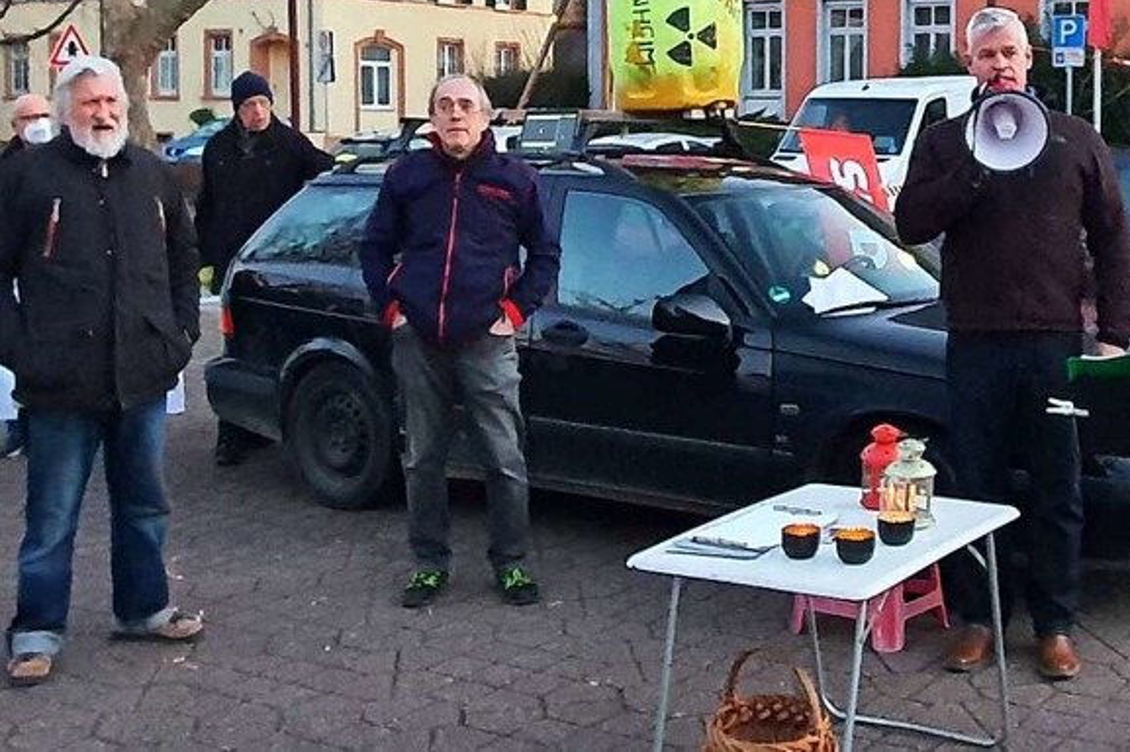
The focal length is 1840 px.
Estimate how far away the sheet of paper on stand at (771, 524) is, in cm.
468.0
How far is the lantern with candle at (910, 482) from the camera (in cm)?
483.6
